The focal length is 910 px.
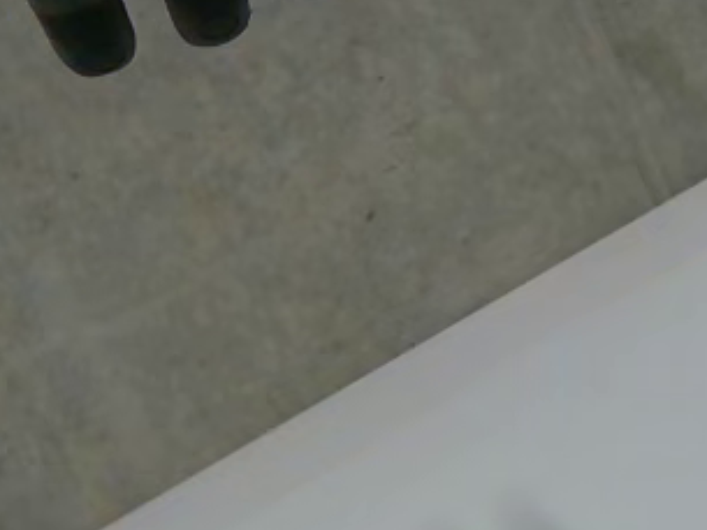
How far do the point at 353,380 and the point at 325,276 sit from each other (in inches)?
3.13

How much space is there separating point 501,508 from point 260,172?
1.172 feet

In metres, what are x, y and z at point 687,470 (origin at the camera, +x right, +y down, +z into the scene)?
(0.119, 0.074, 0.310)

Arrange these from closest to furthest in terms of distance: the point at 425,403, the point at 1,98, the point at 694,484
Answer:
the point at 694,484 → the point at 425,403 → the point at 1,98

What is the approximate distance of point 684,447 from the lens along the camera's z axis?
0.325 meters

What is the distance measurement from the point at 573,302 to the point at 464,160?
0.152 meters

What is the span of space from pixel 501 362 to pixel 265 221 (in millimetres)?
212

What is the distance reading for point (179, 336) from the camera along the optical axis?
66.3 centimetres

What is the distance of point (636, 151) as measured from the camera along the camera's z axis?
67.9cm

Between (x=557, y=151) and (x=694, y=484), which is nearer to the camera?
(x=694, y=484)

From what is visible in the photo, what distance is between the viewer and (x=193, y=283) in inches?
25.98

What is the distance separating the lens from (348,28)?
0.652m

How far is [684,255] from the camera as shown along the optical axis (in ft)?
1.743

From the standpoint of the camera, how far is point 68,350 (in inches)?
25.88

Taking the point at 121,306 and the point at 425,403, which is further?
the point at 121,306

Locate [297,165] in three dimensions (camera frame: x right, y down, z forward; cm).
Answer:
(-3.7, -6.9, 65.8)

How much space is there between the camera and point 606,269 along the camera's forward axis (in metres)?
0.599

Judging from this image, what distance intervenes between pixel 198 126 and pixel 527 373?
297mm

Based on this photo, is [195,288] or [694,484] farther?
[195,288]

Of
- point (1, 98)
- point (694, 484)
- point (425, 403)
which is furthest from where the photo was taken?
point (1, 98)

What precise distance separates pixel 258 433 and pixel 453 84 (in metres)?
0.290

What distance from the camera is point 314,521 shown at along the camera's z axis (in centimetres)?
46.3

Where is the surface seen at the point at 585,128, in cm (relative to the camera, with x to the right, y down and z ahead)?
(17.4, -10.3, 67.4)
